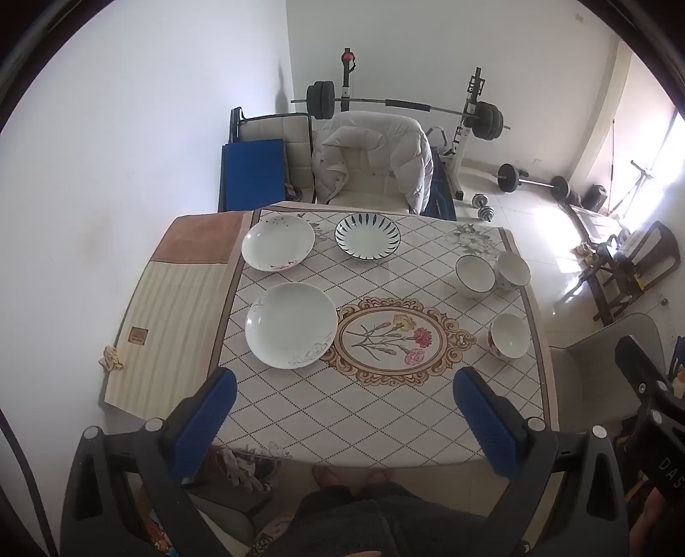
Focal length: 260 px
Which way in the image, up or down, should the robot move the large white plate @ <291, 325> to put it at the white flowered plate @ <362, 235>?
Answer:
Up
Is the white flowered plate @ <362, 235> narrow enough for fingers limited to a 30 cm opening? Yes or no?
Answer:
Yes
